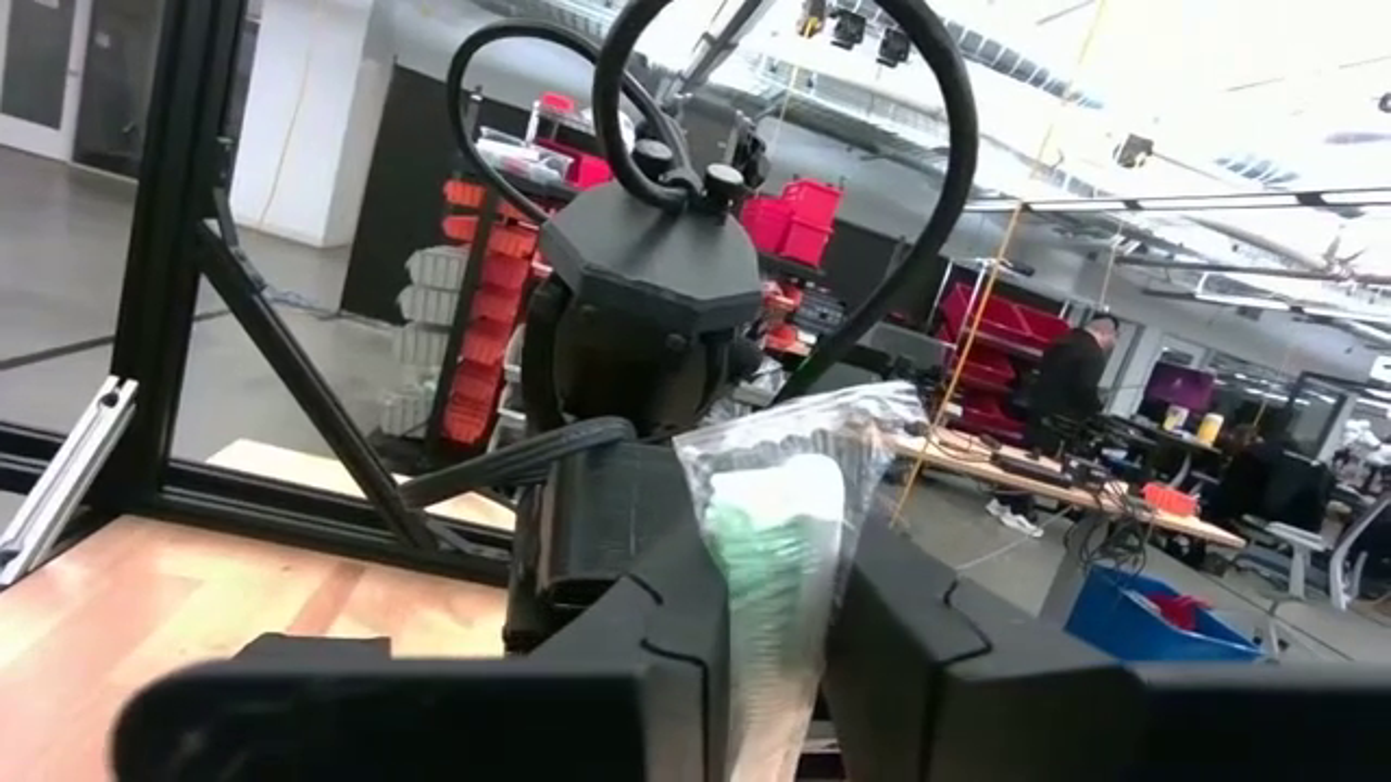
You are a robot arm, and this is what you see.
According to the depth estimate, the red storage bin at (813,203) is 216 centimeters from the camera.
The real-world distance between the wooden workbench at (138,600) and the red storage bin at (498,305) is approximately 212 centimeters.
